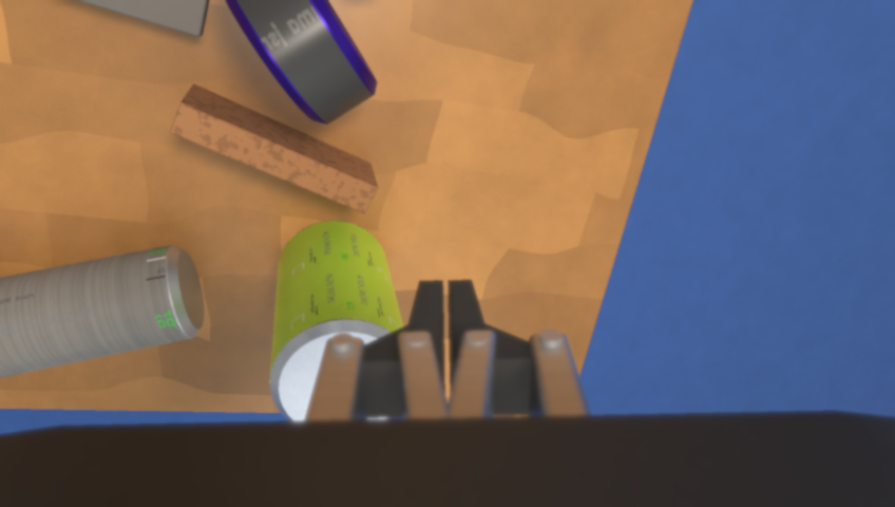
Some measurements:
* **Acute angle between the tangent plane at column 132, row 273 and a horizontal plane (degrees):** 60
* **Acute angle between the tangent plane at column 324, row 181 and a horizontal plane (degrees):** 0
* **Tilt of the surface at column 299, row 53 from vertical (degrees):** 87
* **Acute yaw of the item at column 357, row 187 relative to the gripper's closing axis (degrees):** 29
